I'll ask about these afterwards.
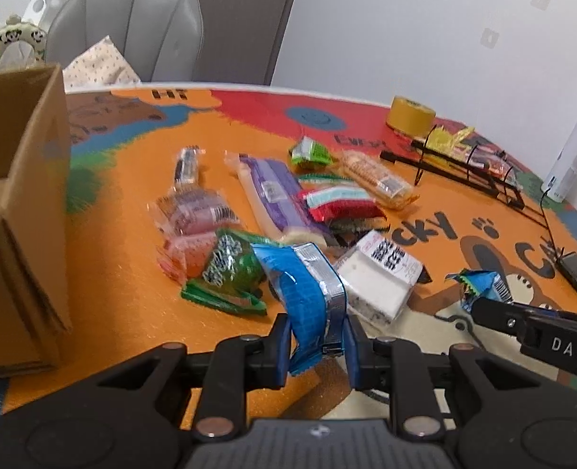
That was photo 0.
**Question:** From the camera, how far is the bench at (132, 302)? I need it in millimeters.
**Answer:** 197

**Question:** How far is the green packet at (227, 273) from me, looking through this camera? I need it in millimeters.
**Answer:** 198

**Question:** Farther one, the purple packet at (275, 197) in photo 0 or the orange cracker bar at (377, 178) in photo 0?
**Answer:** orange cracker bar

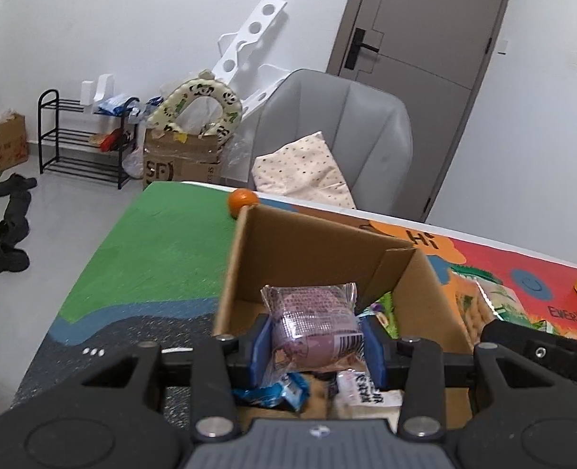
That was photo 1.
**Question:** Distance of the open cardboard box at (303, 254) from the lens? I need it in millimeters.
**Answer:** 300

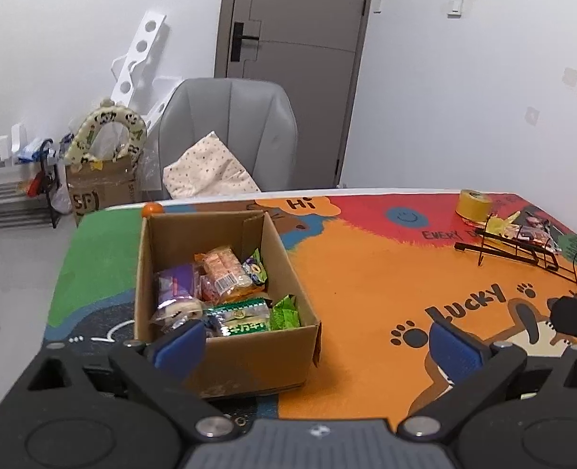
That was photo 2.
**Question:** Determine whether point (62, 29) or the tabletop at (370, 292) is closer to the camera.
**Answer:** tabletop at (370, 292)

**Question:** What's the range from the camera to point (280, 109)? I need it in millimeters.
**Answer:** 1144

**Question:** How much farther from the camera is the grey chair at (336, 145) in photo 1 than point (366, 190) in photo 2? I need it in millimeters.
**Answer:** 275

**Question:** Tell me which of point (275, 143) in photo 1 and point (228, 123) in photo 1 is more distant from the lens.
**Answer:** point (228, 123) in photo 1

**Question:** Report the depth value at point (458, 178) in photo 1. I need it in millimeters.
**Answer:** 1855

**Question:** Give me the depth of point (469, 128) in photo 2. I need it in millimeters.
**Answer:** 1206

